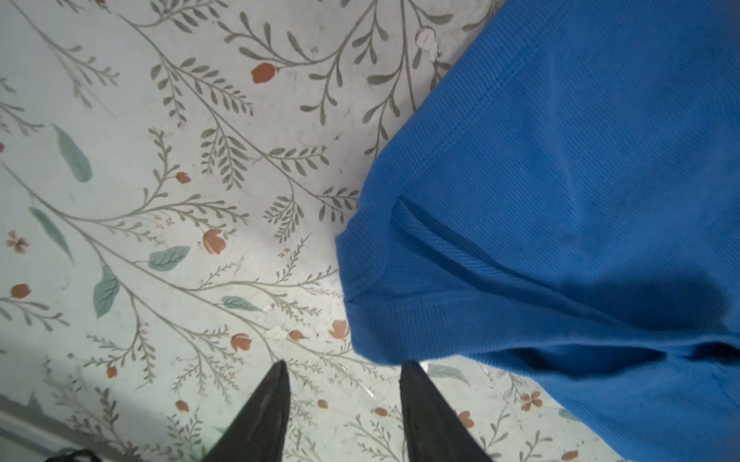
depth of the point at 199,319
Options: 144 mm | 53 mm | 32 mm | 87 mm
144 mm

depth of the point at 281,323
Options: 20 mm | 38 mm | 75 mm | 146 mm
146 mm

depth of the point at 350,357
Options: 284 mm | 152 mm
152 mm

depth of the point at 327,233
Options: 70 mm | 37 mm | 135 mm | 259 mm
135 mm

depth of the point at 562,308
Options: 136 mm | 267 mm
136 mm

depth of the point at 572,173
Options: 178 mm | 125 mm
125 mm

